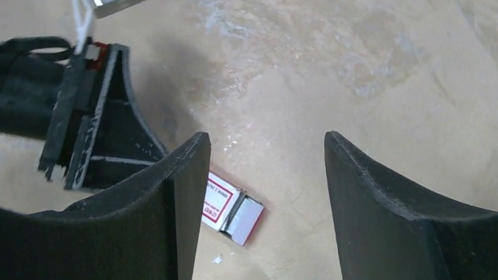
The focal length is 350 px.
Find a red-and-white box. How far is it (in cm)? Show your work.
Pixel: (231, 213)
Opposite edges: (214, 229), (239, 188)
Size in pixels = √((239 − 214)² + (229 − 188)²) = 48 px
Actual size ≈ 3.7 cm
Depth = focal length × actual size / size in pixels = 350 × 3.7 / 48 = 27.0 cm
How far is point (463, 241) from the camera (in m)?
0.048
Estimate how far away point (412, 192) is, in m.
0.083
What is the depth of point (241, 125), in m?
0.318
